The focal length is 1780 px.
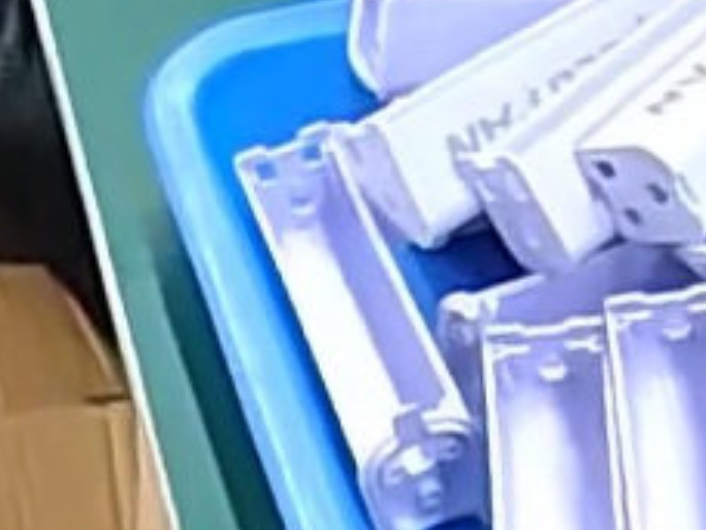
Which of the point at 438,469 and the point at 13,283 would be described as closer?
the point at 438,469

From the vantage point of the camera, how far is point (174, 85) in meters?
0.450

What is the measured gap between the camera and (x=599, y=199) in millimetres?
389

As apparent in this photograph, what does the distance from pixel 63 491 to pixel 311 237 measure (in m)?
0.427

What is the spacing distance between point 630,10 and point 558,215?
63mm

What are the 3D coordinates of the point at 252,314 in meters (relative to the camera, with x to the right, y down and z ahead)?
(-0.023, 0.011, 0.406)

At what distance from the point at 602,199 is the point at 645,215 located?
10mm

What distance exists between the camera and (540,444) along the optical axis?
0.377 m

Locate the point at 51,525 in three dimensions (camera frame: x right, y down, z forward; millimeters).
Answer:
(-142, 122, 859)

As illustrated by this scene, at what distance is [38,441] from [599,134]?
49.7 centimetres

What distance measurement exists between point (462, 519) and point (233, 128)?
0.408 feet

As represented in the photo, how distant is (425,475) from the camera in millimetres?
383

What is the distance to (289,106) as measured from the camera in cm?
46.7

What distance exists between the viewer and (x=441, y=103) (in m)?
0.413

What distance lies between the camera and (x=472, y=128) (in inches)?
16.13

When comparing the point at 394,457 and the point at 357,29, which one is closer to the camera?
the point at 394,457

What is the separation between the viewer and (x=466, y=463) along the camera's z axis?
38.4 cm

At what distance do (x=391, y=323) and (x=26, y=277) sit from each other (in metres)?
0.539

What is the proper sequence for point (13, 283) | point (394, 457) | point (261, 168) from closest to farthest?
1. point (394, 457)
2. point (261, 168)
3. point (13, 283)

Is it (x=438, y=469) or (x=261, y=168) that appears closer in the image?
(x=438, y=469)

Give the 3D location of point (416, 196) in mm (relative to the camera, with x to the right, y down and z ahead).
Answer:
(15, -16, 411)

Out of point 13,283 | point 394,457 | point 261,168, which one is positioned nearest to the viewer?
point 394,457

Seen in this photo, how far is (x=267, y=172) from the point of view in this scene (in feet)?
1.439
